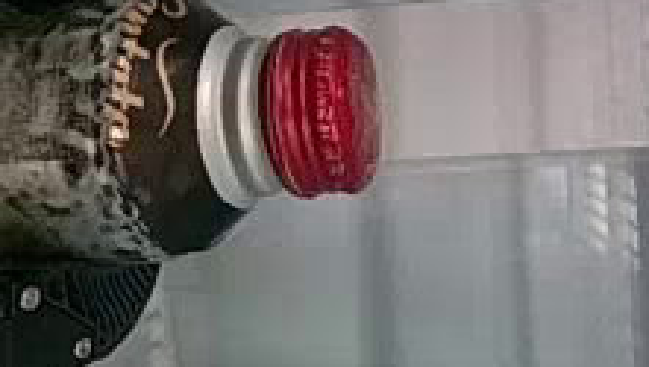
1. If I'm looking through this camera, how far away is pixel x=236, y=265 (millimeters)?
387 mm, roughly.
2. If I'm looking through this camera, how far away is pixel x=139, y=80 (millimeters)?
136 mm, roughly.
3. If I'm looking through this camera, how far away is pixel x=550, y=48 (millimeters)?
310 mm, roughly.
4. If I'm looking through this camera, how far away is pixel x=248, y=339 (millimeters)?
391 mm, roughly.
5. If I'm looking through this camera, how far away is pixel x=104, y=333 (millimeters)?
158 mm, roughly.
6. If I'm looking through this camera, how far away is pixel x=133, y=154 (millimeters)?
137 mm, roughly.
